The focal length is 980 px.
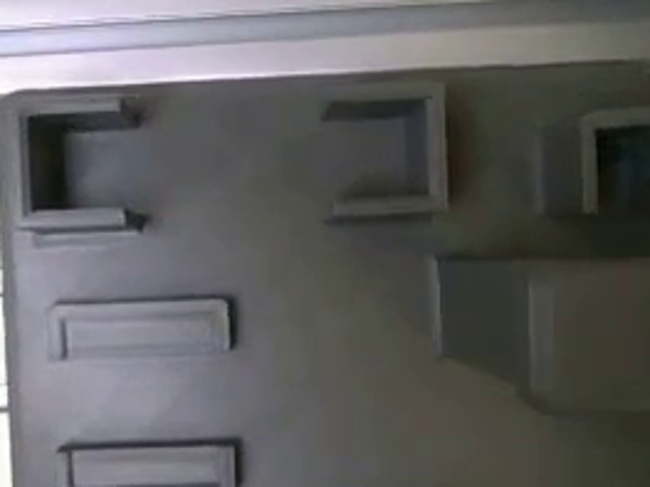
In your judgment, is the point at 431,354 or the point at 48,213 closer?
the point at 48,213

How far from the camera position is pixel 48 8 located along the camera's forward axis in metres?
0.32

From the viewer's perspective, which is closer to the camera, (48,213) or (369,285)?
(48,213)

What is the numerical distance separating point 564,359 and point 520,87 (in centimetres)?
16.1

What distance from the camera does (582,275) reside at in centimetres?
18.8

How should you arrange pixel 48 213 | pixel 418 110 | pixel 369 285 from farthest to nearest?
1. pixel 369 285
2. pixel 418 110
3. pixel 48 213

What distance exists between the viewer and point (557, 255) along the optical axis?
32.9 cm

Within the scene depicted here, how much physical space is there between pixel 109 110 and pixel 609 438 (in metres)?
0.19

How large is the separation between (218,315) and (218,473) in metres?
0.05

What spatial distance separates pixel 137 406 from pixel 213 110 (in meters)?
0.10

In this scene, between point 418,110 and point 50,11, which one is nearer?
point 418,110

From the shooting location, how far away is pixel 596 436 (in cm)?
32.9

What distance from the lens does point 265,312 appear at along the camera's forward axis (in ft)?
1.04

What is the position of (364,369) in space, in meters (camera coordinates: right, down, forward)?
(0.013, 0.042, 0.321)

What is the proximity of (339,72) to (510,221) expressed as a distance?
74 mm

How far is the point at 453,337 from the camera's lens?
0.30m

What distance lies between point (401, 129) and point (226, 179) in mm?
59

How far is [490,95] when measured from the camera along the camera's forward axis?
0.33 meters

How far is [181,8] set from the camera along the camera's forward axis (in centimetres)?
32.7

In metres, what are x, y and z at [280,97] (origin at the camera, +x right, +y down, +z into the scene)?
(-0.015, -0.047, 0.323)

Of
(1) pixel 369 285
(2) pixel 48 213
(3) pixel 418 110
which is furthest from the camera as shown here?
(1) pixel 369 285

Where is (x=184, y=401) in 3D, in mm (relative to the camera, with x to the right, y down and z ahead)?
(-47, 52, 316)

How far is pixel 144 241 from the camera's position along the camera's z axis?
0.32 metres
